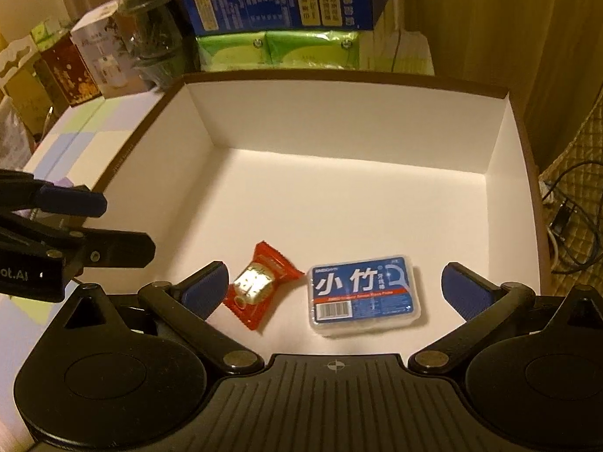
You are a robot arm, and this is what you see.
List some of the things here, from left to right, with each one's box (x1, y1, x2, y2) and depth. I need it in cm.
1. brown box: [41, 33, 101, 106], 47.6 cm
2. white cardboard box: [70, 0, 152, 98], 44.1 cm
3. white open box: [83, 70, 549, 360], 36.6 cm
4. green tissue pack: [197, 0, 400, 72], 44.0 cm
5. red wrapped candy: [223, 242, 304, 330], 25.4 cm
6. blue plastic floss box: [307, 256, 421, 336], 23.8 cm

